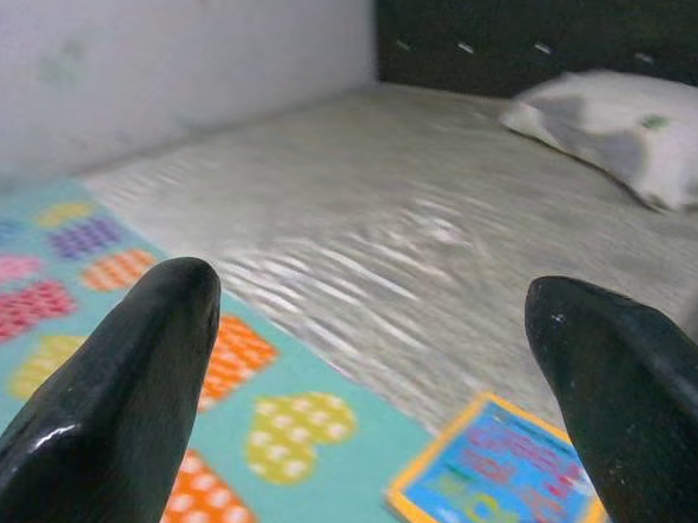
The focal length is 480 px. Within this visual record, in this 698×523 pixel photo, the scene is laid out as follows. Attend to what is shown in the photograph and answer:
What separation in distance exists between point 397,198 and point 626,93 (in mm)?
542

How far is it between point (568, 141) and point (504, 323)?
2.063ft

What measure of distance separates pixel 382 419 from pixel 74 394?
0.510 metres

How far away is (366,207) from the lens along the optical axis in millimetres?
968

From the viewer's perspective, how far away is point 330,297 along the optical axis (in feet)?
2.409

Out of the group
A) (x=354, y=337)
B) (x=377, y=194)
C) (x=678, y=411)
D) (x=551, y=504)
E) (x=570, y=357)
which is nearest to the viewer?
(x=678, y=411)

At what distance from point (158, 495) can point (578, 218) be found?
3.032 feet

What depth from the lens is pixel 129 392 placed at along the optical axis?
0.207ft

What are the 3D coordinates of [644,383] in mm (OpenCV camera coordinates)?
(42, 17, 68)

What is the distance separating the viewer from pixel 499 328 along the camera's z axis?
64.7cm

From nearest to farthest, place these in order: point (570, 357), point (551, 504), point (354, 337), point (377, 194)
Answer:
point (570, 357)
point (551, 504)
point (354, 337)
point (377, 194)

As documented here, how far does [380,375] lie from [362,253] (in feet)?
0.919

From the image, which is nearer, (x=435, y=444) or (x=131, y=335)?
(x=131, y=335)

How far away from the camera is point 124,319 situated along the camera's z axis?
0.244ft

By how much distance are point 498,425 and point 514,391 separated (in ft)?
0.193

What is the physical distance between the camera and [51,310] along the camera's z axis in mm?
743

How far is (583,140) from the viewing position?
1040 mm

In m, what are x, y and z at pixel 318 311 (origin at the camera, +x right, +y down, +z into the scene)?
(-0.044, 0.074, 0.709)

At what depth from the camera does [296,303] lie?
729 mm

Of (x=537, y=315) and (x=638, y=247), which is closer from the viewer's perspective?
(x=537, y=315)

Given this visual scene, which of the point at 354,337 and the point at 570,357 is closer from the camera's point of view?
the point at 570,357

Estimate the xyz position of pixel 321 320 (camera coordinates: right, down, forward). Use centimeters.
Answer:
(-4.0, 8.6, 69.0)

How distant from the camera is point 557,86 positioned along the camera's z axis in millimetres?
1183
